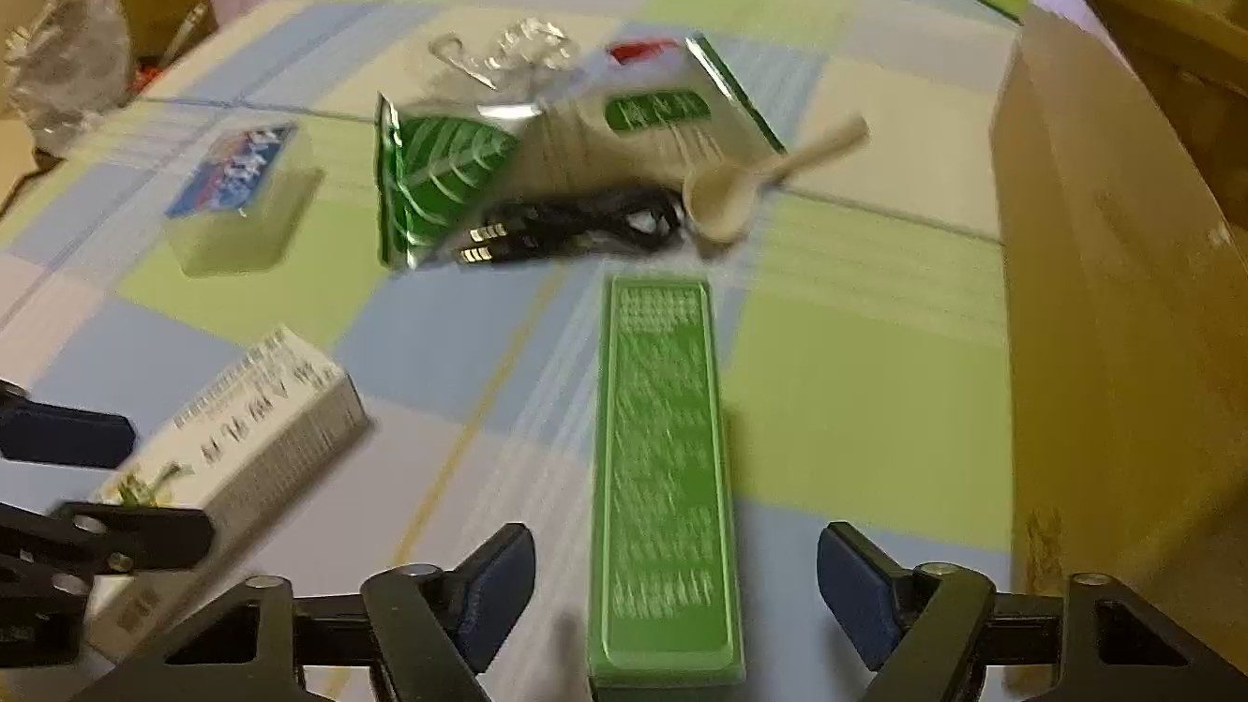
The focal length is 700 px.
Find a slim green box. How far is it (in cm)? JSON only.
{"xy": [665, 604], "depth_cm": 10.2}
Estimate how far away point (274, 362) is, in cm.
20.6
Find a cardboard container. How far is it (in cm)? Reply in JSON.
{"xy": [1212, 228], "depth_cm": 11.4}
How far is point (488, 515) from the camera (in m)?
0.20
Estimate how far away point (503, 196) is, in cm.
27.9
